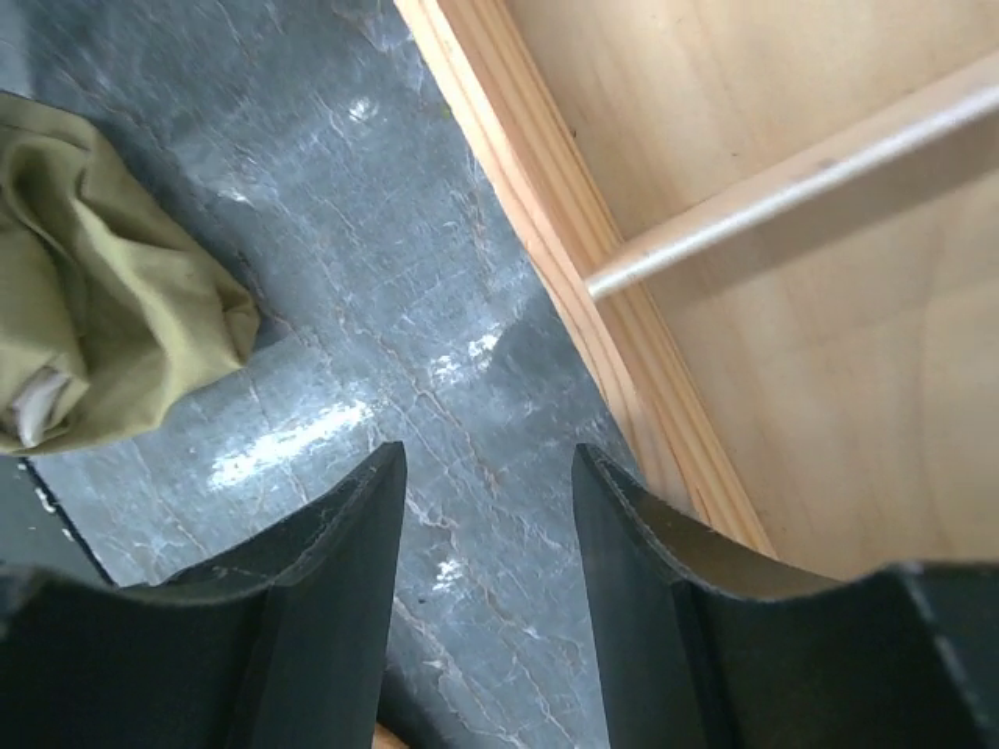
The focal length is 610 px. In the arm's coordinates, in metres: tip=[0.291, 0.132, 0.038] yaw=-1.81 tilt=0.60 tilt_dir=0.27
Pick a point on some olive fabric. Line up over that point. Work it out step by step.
Olive fabric: pixel (122, 319)
Where the gripper would land: (522, 413)
Gap right in the picture ≈ -0.138 m
Gap up in the picture ≈ 0.019 m
Picture right, in the arm's axes = (cos(yaw), sin(yaw)) = (cos(-1.81), sin(-1.81)) = (-0.237, -0.972)
Picture up, in the arm's axes = (-sin(yaw), cos(yaw)) = (0.972, -0.237)
Move = gap right × picture right + gap up × picture up = -0.138 × (-0.237, -0.972) + 0.019 × (0.972, -0.237) = (0.051, 0.130) m
Goal = tip + move = (0.291, 0.132) + (0.051, 0.130) = (0.342, 0.262) m
Distance to move = √(0.051² + 0.130²) = 0.140 m
Lined up before moving (within 0.02 m)? 0.140 ≥ 0.02, so no
